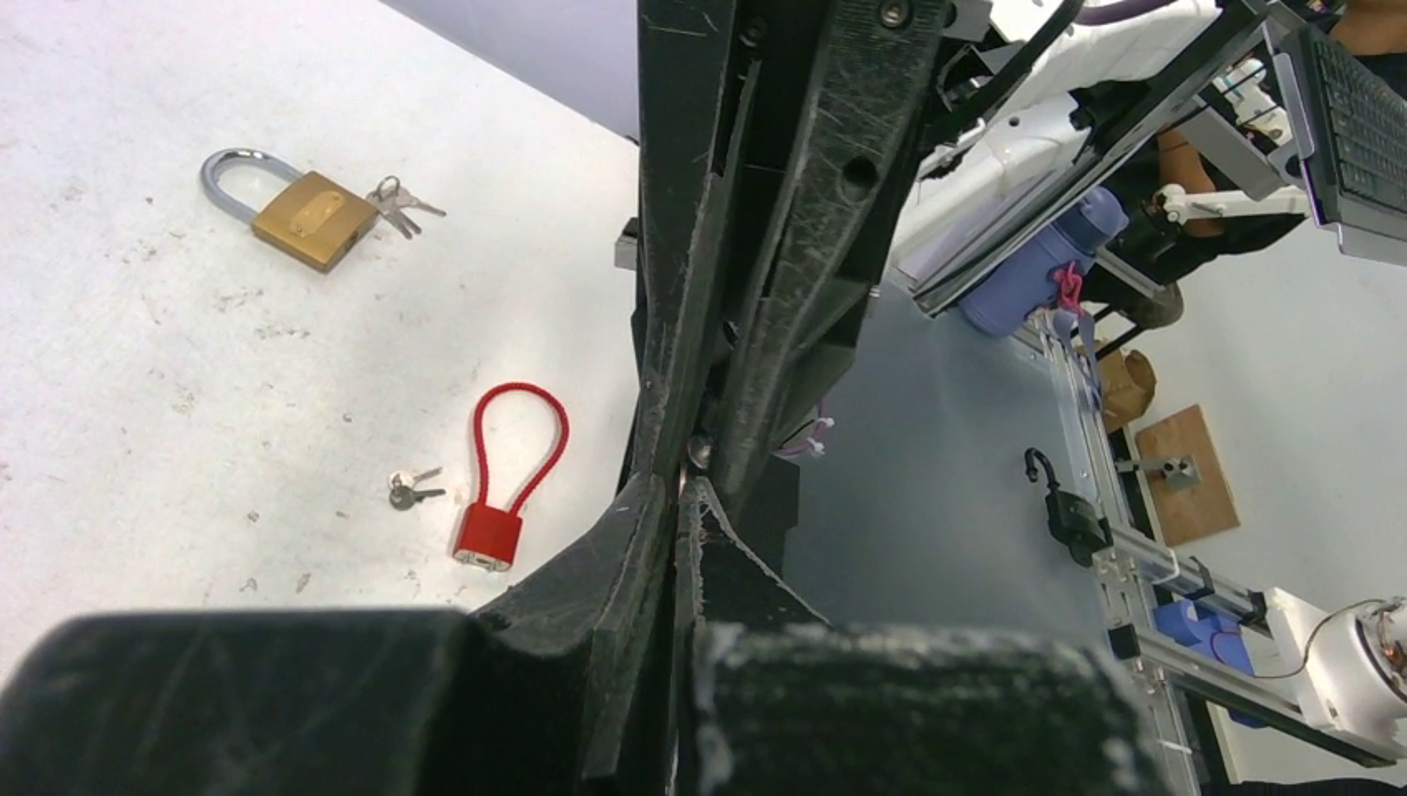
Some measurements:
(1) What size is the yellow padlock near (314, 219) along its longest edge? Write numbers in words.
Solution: Eleven centimetres
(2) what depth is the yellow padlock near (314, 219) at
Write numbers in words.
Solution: Forty-seven centimetres
